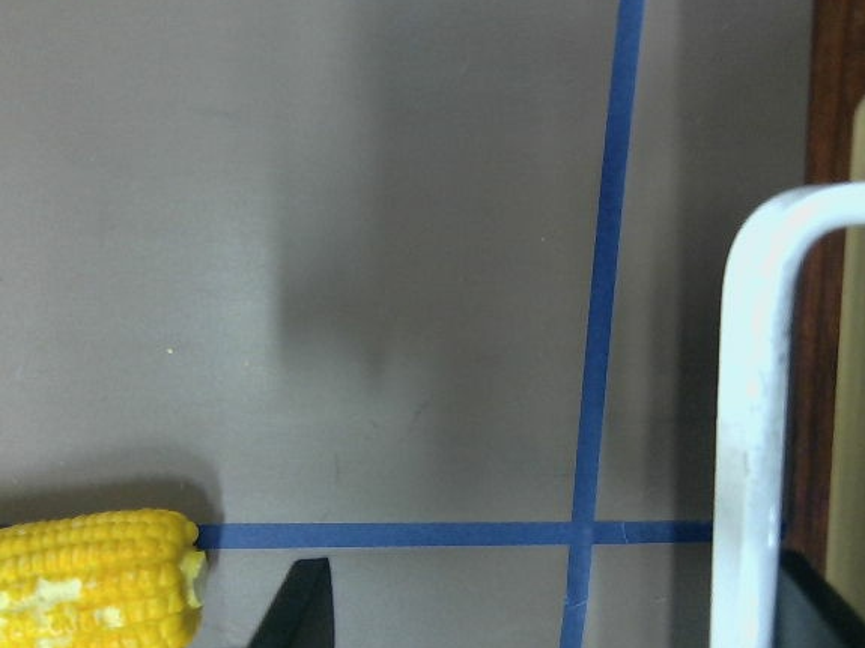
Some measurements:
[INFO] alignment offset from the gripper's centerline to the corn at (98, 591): 13.0 centimetres left / 3.1 centimetres down
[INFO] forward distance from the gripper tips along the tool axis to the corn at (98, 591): 4.7 centimetres
